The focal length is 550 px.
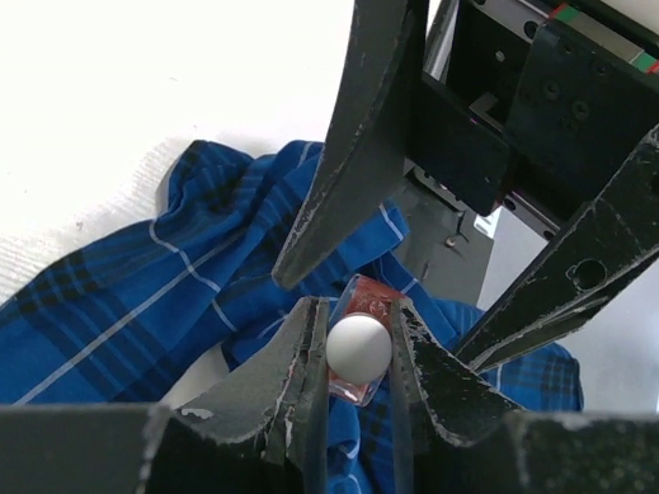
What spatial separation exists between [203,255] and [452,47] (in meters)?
0.207

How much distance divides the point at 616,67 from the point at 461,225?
1.232ft

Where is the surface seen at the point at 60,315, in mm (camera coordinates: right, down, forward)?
(-137, 35, 291)

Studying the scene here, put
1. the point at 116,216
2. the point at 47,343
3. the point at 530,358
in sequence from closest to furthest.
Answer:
the point at 47,343 < the point at 116,216 < the point at 530,358

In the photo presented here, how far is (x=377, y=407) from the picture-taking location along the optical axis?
317 mm

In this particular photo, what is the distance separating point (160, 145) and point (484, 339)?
0.275m

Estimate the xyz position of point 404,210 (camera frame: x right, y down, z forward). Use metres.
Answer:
(0.065, -0.031, 0.469)

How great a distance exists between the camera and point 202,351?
1.131ft

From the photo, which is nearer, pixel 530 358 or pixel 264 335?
pixel 264 335

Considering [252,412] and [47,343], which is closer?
[252,412]

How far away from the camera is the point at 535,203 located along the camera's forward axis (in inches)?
7.94

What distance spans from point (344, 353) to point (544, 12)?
0.103m

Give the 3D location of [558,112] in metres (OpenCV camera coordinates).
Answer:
(0.064, -0.038, 0.150)

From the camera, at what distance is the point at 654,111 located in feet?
0.417

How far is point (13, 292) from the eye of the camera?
316mm

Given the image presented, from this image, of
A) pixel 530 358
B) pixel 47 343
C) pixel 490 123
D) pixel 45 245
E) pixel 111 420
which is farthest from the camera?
pixel 530 358

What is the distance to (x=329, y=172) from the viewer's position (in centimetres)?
18.8

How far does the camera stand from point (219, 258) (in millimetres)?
333

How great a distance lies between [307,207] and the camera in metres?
0.195

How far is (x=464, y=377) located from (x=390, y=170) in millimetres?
131

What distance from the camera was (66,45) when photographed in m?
0.347

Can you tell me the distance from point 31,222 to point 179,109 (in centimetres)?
11.8

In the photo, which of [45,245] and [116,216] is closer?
[45,245]
